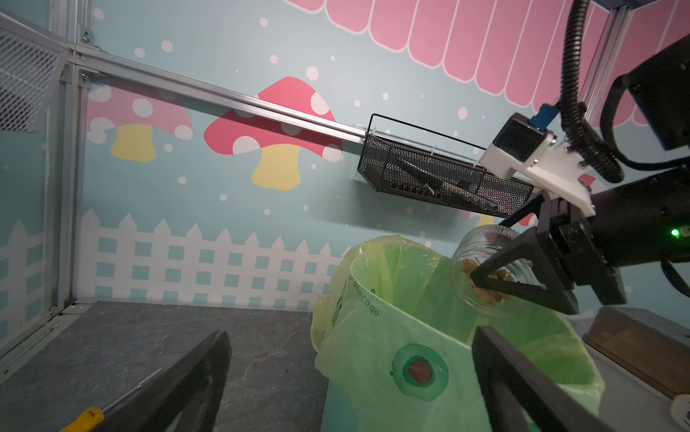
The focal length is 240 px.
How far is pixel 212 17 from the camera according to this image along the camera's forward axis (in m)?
0.46

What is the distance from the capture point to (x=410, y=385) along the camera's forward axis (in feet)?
0.59

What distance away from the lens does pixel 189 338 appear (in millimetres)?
433

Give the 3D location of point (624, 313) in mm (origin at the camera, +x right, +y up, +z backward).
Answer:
(547, -194, -477)

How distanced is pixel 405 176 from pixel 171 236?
0.50 m

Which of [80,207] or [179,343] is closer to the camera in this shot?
[179,343]

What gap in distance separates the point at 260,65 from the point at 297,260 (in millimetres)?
416

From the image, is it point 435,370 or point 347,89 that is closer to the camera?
point 435,370

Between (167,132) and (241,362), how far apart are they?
0.43 m

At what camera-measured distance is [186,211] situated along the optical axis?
51.2 cm

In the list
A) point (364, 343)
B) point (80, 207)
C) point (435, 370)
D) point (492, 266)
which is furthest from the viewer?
point (80, 207)

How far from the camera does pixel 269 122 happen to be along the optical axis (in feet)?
1.73

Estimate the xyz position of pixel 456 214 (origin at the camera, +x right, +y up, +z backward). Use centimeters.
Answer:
(32.3, -1.2, -72.1)

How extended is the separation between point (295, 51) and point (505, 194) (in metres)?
0.56

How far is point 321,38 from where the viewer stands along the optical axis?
1.723 ft

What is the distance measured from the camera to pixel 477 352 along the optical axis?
0.09 meters

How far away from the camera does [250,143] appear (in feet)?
1.72

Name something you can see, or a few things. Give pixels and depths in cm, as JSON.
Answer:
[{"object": "jar", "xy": [471, 251], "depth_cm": 26.2}]
